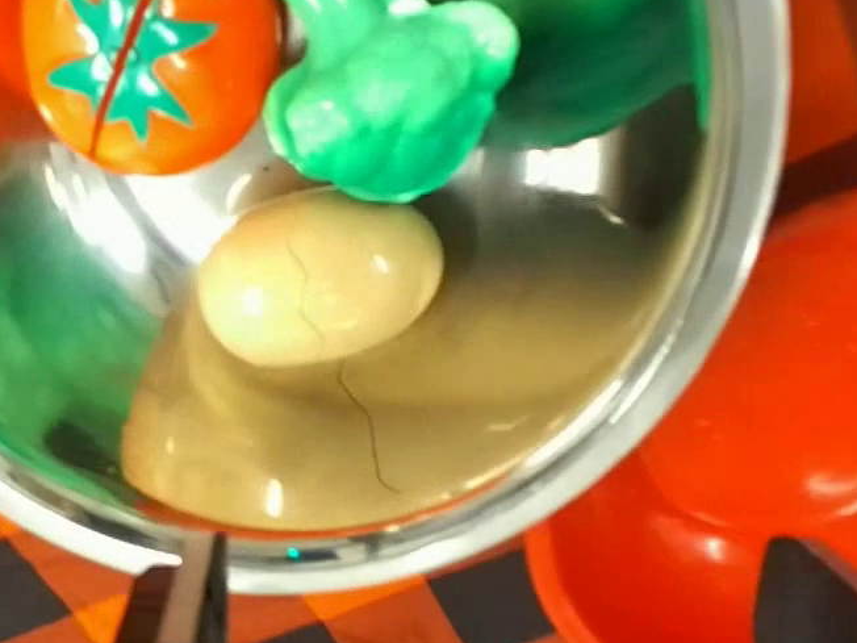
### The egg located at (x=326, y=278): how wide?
4.3 cm.

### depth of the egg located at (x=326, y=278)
23.6 cm.

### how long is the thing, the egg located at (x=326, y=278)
6.4 cm.

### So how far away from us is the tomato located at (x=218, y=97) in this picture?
22.1 cm.

